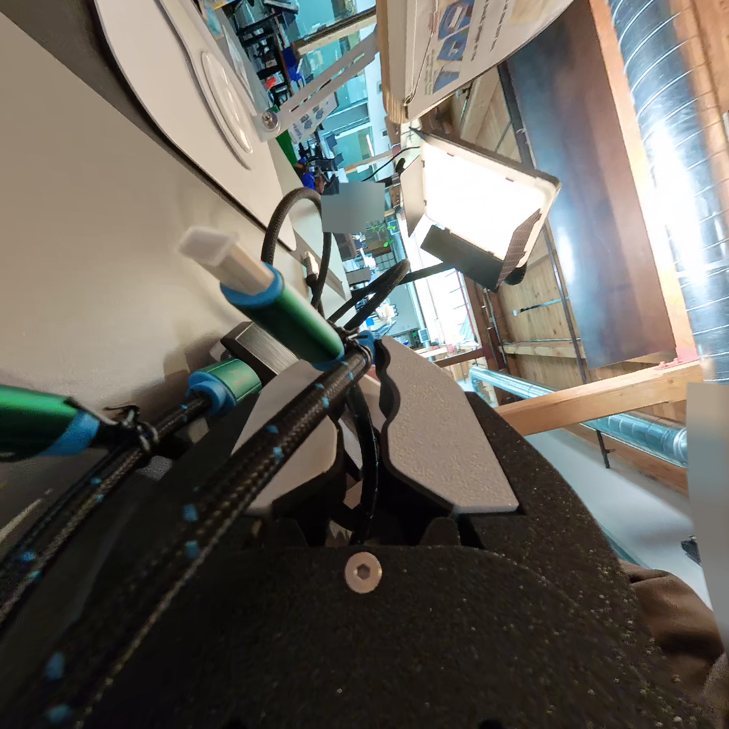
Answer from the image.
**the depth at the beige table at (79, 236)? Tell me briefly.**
Relative to the camera, the beige table at (79, 236) sits at a depth of 9 centimeters.

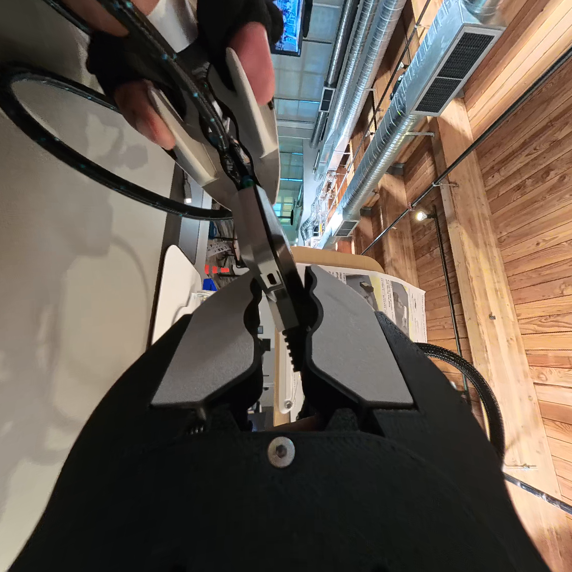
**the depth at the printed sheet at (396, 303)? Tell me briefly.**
Relative to the camera, the printed sheet at (396, 303) sits at a depth of 50 centimeters.

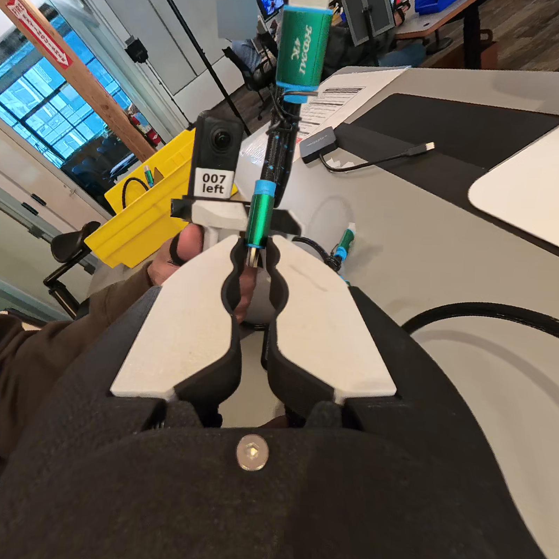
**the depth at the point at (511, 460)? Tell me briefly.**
Relative to the camera, the point at (511, 460) sits at a depth of 17 centimeters.

